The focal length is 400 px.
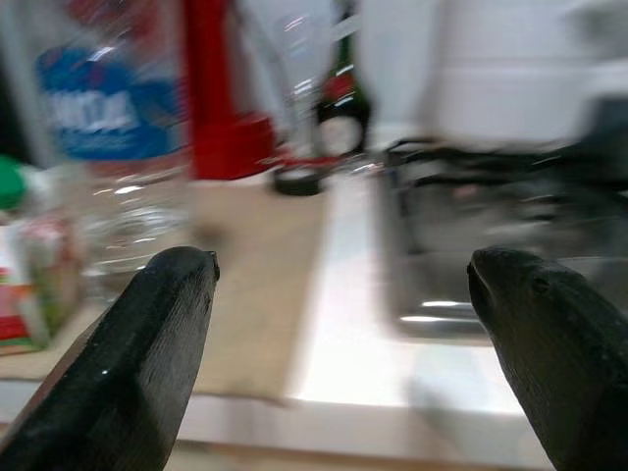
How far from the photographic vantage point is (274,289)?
10.53 inches

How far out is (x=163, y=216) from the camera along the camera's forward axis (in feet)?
0.68

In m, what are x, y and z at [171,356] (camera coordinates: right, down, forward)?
(-0.025, 0.023, 0.070)

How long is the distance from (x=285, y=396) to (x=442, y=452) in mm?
78

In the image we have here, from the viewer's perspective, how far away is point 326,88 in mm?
566

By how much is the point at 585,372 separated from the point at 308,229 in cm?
30.9

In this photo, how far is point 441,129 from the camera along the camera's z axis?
1.661 ft

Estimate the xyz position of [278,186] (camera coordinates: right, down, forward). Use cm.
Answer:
(-4.0, -4.9, 45.7)

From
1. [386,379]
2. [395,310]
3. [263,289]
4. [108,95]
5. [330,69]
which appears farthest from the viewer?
[330,69]

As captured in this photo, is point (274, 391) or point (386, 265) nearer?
point (274, 391)

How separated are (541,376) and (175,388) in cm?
6.8

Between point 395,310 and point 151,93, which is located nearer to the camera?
point 151,93

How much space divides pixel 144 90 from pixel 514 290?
6.57 inches

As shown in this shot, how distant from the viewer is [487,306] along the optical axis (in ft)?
0.31

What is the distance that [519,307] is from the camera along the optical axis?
7.9 cm

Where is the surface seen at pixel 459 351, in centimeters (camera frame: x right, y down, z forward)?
(7.8, 6.5, 20.9)

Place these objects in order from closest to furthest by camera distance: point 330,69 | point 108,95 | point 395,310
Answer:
point 108,95 < point 395,310 < point 330,69

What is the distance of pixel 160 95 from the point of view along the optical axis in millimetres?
182

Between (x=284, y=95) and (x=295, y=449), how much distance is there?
0.50 m

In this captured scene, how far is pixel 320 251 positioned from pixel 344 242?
2.8 cm

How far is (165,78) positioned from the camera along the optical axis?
183mm

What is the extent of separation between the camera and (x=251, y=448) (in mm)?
212

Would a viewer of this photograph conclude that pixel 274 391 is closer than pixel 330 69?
Yes
